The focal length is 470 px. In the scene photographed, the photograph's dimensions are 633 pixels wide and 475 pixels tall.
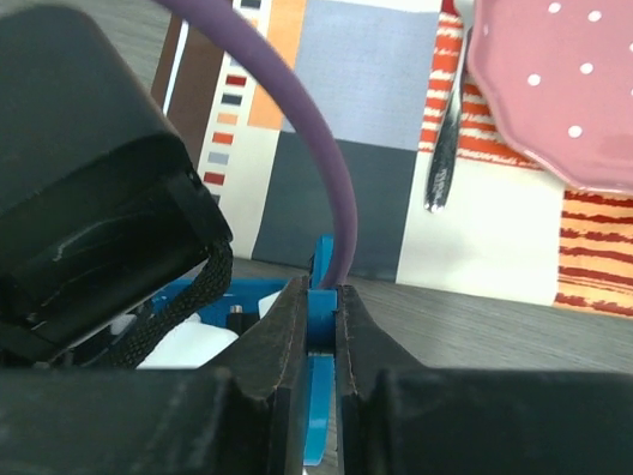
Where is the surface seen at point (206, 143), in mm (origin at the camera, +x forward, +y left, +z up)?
(319, 74, 64)

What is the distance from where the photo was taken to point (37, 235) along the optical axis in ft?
0.287

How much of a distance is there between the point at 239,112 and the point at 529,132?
18.7cm

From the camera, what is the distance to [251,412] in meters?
0.046

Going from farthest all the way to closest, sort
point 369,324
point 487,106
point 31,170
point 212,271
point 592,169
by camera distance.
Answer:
point 487,106, point 592,169, point 212,271, point 369,324, point 31,170

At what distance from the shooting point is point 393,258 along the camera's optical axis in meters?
0.288

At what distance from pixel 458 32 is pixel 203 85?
0.175 meters

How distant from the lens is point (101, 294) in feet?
0.358

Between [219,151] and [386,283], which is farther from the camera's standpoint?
[219,151]

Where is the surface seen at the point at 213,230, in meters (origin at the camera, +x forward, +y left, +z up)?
(0.117, 0.025, 0.002)

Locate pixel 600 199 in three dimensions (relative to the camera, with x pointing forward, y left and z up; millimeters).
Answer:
(278, -172, 23)

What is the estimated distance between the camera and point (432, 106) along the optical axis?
300 mm

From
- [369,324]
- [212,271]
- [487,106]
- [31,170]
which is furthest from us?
[487,106]

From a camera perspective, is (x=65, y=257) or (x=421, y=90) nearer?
(x=65, y=257)

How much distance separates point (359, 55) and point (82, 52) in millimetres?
250

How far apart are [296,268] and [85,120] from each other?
0.219 metres

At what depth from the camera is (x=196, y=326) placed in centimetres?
18.5

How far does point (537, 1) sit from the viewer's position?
29.2 centimetres

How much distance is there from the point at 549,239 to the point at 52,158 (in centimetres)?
26.9

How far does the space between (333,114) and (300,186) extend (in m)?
0.053

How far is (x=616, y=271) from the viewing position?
263 millimetres

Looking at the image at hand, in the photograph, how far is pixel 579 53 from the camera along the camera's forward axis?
28.4cm

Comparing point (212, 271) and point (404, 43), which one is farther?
point (404, 43)
